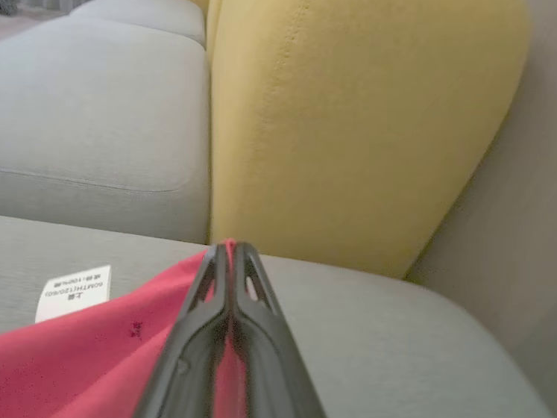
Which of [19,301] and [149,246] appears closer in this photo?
[19,301]

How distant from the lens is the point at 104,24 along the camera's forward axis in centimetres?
113.2

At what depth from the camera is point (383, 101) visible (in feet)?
1.359

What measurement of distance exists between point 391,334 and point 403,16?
0.990 feet

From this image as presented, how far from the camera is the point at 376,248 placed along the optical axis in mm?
536

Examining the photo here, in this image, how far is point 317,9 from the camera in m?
0.375

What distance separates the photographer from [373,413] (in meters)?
0.263

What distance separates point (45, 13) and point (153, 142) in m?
3.191

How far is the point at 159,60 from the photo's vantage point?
0.965 meters

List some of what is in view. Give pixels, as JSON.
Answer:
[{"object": "white care label", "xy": [74, 292]}]

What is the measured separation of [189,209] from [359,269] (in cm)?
26.7

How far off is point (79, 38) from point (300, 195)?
82.9 centimetres

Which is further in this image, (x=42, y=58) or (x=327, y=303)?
(x=42, y=58)

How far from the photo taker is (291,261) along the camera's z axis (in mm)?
429

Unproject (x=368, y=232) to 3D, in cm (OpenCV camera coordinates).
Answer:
(12.0, 3.2, 51.6)

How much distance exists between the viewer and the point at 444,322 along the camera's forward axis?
1.305 feet

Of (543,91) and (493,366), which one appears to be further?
(543,91)

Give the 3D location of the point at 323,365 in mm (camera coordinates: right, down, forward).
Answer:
(35, 120, 285)
